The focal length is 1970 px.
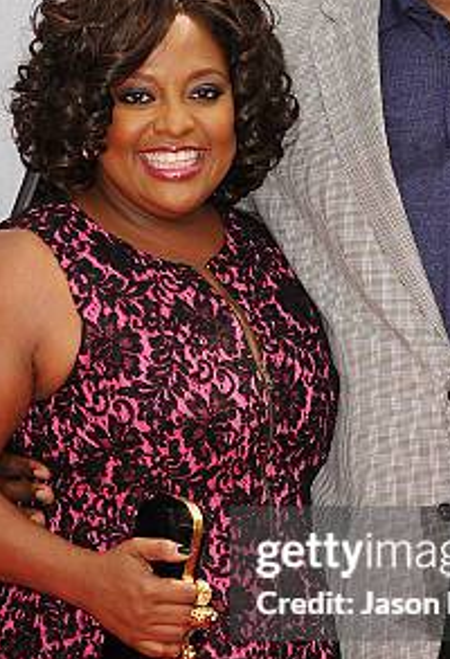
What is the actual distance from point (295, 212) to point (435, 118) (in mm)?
207

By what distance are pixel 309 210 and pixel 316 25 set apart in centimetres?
23

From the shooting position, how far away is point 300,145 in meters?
2.23

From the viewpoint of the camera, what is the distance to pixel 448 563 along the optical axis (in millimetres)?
2120

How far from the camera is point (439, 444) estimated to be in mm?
2102

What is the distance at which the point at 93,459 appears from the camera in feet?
6.57

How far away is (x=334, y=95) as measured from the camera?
2206mm

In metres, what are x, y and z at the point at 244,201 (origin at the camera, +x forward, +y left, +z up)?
(2.31, -0.02, 0.15)

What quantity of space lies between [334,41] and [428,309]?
362 millimetres

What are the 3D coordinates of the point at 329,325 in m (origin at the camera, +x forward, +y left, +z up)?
(2.17, -0.12, 0.00)

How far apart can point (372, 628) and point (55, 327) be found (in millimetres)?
499

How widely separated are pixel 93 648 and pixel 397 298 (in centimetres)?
49

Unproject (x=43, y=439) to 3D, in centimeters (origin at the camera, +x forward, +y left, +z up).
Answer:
(200, 18, -11)

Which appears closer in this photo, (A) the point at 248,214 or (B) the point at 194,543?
(B) the point at 194,543

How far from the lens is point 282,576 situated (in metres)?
2.08

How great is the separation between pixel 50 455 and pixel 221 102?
1.36 ft

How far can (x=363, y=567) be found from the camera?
215cm

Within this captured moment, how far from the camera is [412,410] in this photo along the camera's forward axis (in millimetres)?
2107

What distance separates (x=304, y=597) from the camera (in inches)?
83.4
